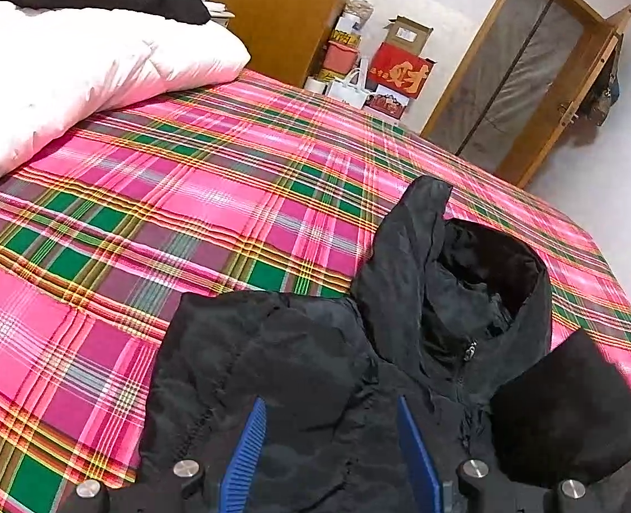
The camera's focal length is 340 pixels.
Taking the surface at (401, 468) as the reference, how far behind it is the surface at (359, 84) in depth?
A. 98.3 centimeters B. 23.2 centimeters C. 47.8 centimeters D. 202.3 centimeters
D.

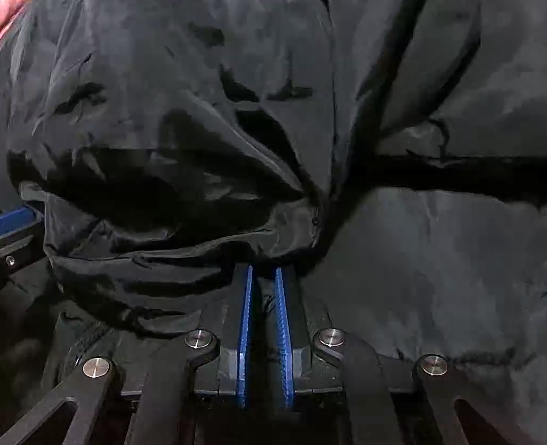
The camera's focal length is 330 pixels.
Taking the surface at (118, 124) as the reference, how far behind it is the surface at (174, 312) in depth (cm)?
2.1 centimeters

